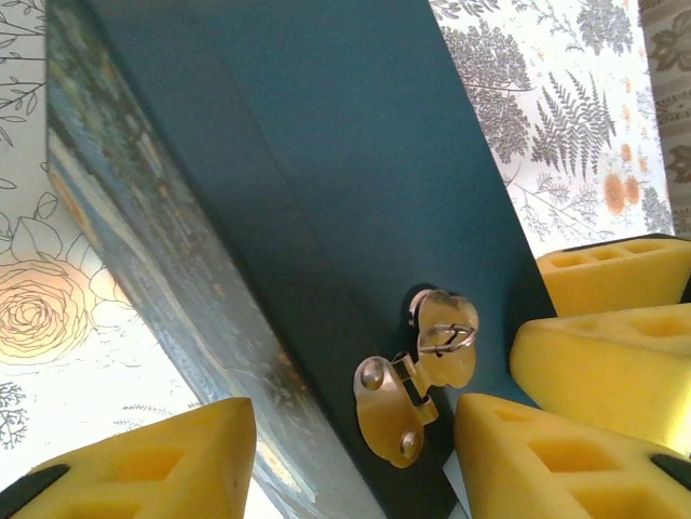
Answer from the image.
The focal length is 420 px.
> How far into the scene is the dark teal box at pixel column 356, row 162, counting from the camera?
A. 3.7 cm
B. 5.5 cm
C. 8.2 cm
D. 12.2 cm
C
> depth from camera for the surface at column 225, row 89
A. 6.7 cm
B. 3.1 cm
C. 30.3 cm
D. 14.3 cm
A
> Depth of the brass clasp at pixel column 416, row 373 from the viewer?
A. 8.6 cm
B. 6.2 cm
A
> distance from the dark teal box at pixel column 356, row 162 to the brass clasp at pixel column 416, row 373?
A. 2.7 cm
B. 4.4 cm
B
